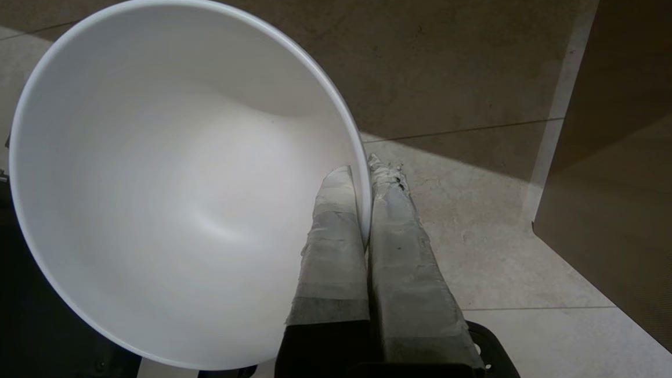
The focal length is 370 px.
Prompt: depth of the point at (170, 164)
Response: 6.4 inches

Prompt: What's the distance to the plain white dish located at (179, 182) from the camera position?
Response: 6.5 inches

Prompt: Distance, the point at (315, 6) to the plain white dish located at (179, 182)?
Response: 25.0 inches

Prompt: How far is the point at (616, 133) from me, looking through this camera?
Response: 17.0 inches

